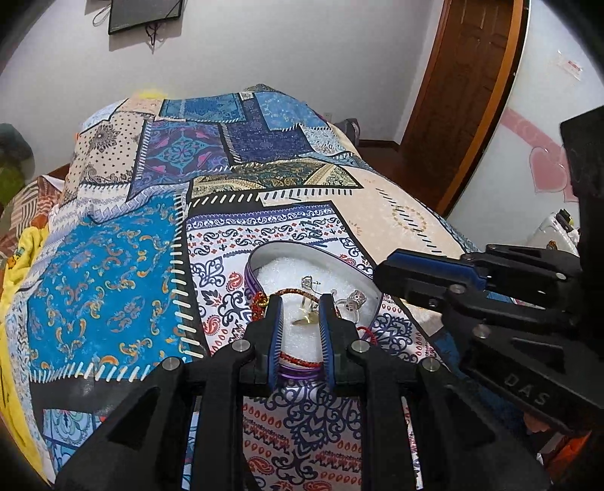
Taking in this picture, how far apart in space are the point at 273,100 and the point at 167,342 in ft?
2.30

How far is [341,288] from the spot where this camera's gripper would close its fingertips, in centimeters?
4.5

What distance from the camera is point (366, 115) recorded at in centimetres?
167.8

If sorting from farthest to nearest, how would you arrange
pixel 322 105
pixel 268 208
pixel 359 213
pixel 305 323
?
1. pixel 322 105
2. pixel 359 213
3. pixel 268 208
4. pixel 305 323

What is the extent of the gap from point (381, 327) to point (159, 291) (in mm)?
186

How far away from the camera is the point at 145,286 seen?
16.9 cm

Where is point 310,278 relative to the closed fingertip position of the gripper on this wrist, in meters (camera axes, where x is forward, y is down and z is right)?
(0.036, -0.009, 0.006)

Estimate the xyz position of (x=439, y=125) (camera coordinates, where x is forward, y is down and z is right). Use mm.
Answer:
(1472, -963, 1112)

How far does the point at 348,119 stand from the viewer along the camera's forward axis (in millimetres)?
1487

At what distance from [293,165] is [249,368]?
0.33 meters

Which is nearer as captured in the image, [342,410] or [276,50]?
[342,410]

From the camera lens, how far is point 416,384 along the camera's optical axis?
59 millimetres

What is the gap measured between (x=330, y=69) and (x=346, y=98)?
0.959 feet

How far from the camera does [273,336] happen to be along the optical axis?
0.09m

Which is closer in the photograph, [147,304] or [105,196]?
[147,304]

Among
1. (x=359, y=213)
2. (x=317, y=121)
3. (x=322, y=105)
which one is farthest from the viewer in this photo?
(x=322, y=105)

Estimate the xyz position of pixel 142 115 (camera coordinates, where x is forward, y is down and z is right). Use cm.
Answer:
(42.1, -32.9, -41.2)

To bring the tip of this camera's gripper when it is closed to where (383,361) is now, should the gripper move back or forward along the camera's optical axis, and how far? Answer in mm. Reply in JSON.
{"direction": "back", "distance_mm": 63}

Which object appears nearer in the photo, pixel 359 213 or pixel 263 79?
pixel 359 213

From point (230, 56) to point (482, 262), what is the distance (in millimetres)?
1443

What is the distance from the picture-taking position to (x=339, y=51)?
1149 millimetres

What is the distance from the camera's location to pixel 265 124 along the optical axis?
574mm

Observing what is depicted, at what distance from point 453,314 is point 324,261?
0.369 ft

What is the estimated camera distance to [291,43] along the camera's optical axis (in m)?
1.01

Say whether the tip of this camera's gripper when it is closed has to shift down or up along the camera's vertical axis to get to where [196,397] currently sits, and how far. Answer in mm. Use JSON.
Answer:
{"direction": "down", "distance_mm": 19}

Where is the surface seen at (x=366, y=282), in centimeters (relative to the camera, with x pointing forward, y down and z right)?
(16.7, 2.9, 4.7)

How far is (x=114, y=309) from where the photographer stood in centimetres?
14.2
